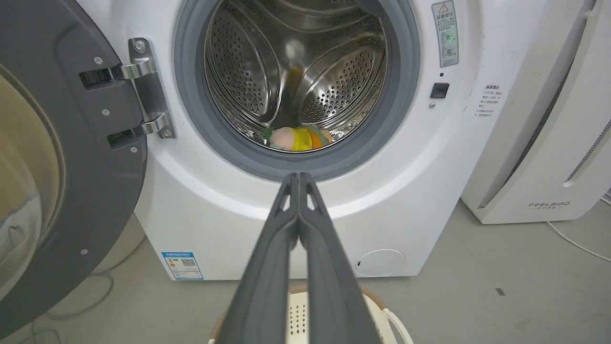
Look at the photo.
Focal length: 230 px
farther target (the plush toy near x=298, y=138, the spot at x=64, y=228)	The plush toy near x=298, y=138.
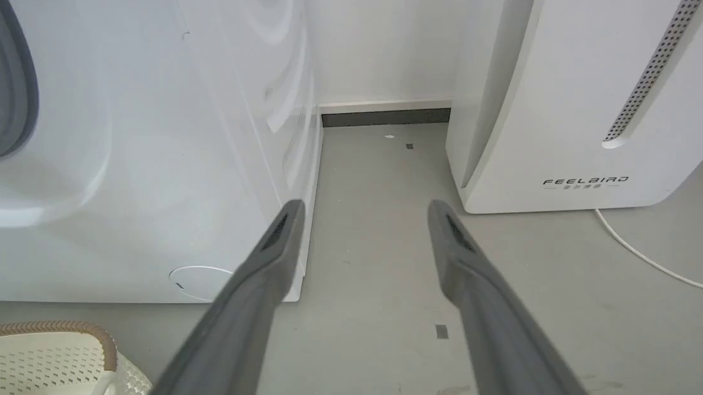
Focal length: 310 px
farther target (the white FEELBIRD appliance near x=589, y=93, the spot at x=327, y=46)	The spot at x=327, y=46.
